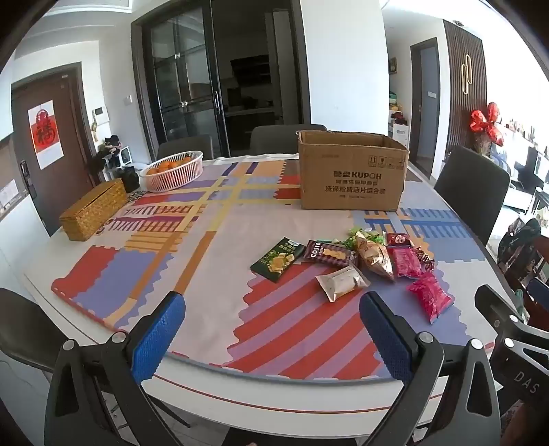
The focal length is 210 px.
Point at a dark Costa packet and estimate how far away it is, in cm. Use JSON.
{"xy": [317, 251], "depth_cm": 33.3}
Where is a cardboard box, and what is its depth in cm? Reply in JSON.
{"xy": [346, 171], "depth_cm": 38.9}
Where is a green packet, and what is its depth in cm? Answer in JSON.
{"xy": [281, 256], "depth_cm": 33.8}
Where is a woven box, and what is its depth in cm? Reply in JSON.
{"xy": [109, 203], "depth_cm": 55.5}
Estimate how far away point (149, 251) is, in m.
0.396
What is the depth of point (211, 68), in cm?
129.5
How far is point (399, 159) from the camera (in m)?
0.348
